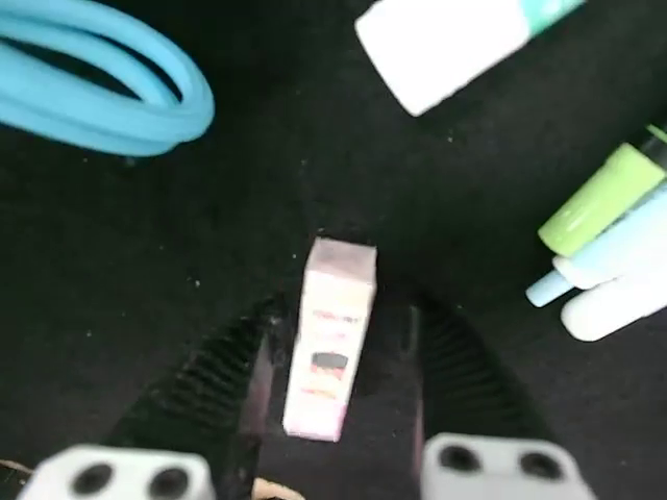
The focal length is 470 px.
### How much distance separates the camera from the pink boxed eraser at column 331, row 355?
about 121 mm

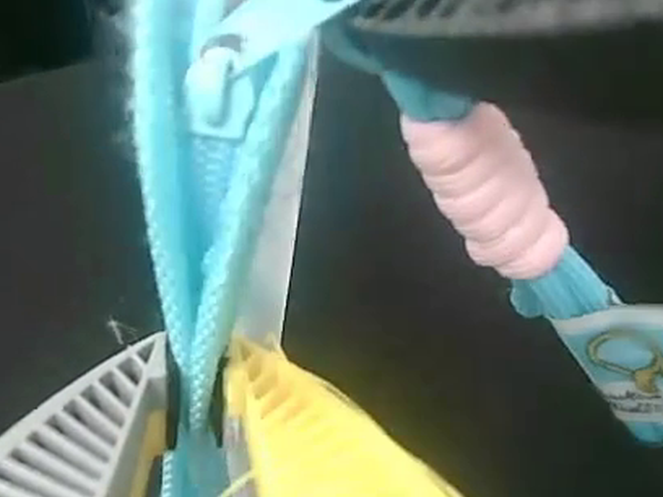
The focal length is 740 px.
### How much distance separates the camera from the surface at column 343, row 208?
about 405 mm

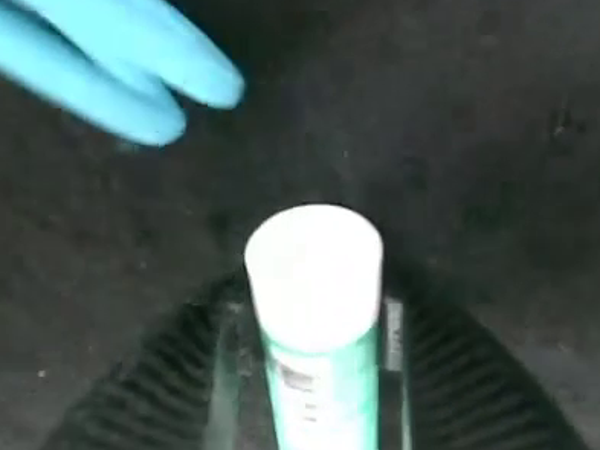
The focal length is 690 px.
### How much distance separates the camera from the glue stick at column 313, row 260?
about 114 mm

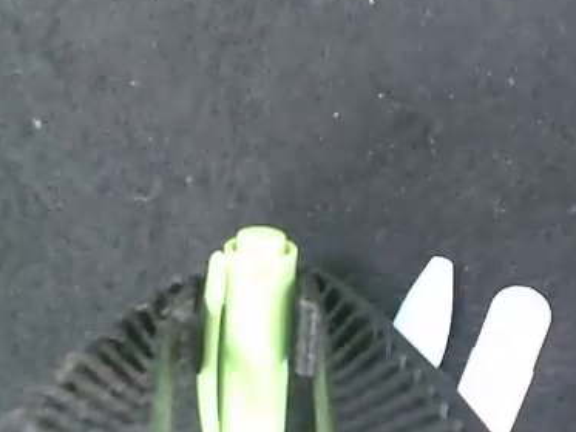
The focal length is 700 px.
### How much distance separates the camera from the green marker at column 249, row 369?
about 125 mm

